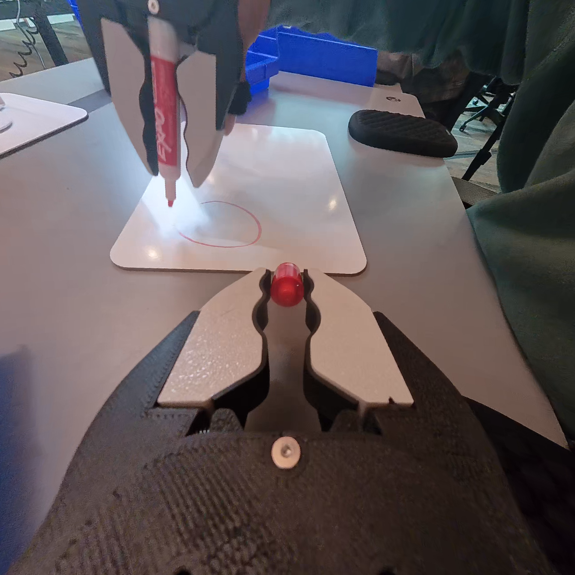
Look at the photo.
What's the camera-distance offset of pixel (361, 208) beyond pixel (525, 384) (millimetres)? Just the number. 114
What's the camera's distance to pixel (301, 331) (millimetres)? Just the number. 182
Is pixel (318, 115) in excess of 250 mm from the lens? yes
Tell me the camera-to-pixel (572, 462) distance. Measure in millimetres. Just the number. 133
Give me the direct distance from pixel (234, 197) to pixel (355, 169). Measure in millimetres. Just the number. 188
